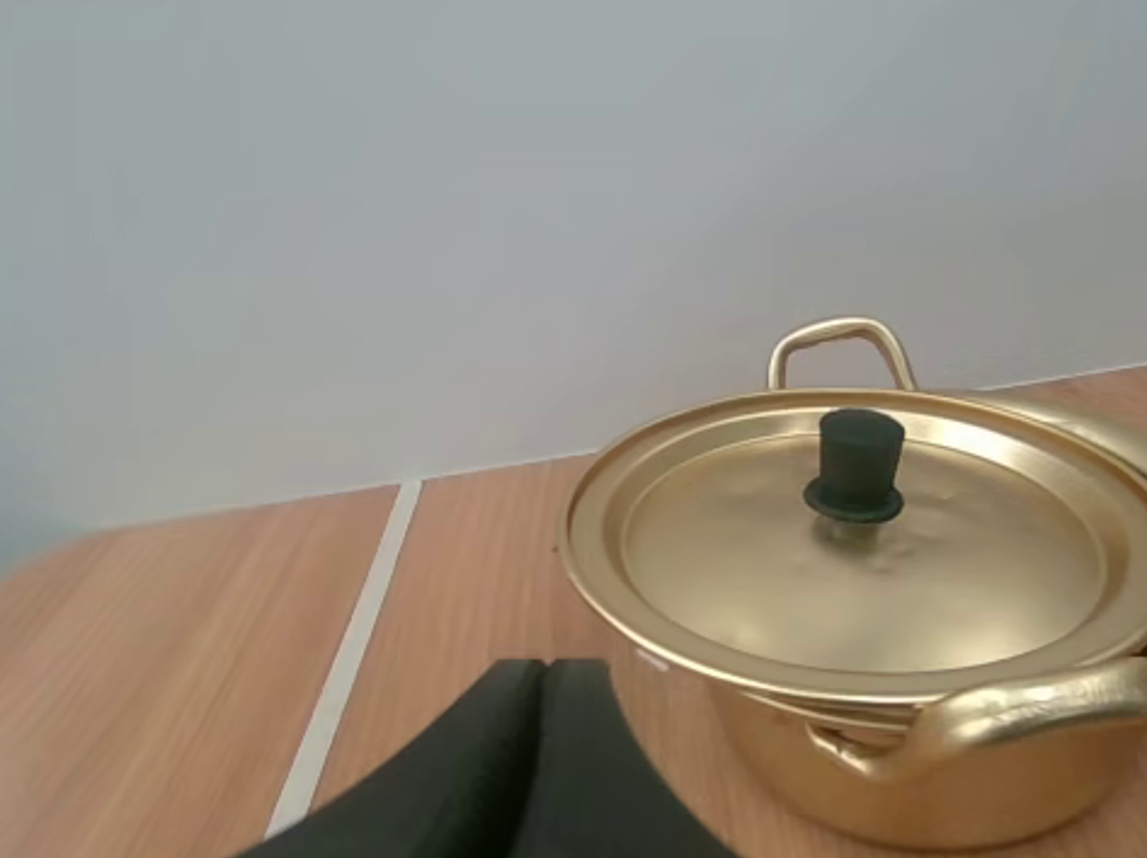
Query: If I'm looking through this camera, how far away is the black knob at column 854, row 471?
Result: about 0.258 metres
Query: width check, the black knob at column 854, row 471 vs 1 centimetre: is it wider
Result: yes
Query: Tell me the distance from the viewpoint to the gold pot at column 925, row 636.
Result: about 0.226 metres
